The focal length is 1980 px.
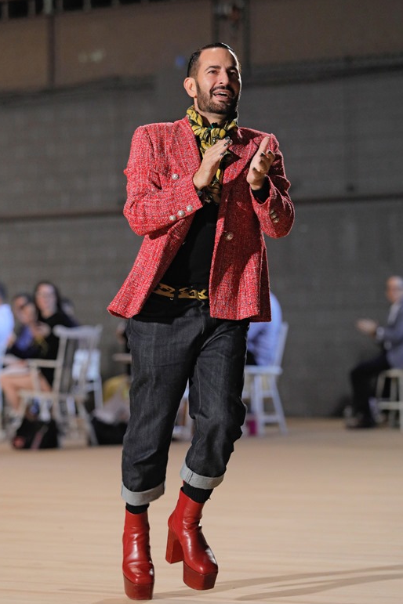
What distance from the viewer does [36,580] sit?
4.31m

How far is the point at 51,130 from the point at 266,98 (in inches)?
96.4

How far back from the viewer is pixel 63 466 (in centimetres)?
1031

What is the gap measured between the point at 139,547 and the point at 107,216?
16.1m

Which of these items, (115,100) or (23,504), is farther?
(115,100)

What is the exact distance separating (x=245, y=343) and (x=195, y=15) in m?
15.5

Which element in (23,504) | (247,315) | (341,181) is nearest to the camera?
(247,315)

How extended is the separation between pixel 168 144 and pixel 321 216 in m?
14.7

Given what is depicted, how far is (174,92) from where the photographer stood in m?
19.2

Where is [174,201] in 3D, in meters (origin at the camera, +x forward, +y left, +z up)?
(3.88, 0.05, 0.20)

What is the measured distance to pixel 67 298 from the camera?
65.7ft

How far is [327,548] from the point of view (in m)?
5.14

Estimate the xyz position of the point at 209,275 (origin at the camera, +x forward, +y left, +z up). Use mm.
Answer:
(4043, -17, 54)

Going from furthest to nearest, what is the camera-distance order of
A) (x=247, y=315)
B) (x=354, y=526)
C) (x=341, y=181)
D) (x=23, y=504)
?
(x=341, y=181)
(x=23, y=504)
(x=354, y=526)
(x=247, y=315)

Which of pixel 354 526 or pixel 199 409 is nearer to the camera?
pixel 199 409

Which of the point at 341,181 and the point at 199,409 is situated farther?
the point at 341,181

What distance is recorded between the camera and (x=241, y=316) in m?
3.99

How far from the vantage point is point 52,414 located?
13836 millimetres

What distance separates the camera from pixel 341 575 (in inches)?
173

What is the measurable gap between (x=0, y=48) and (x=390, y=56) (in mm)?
4526

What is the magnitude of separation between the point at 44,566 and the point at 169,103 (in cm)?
1483

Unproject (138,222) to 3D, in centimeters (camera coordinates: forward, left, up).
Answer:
(397, 13, 16)

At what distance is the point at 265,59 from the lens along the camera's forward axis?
19.1 metres
